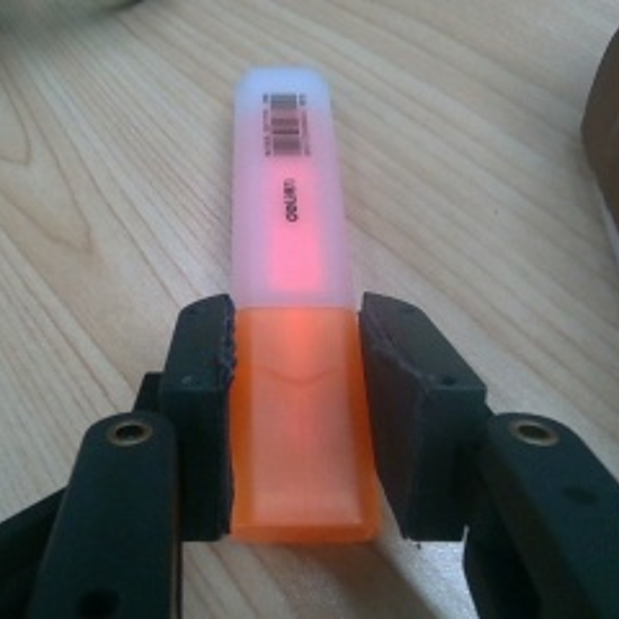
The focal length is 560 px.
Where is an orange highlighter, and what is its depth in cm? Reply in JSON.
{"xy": [300, 432], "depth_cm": 8.5}
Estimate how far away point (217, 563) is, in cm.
8.8
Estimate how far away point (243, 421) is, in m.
0.086
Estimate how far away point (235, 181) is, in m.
0.124
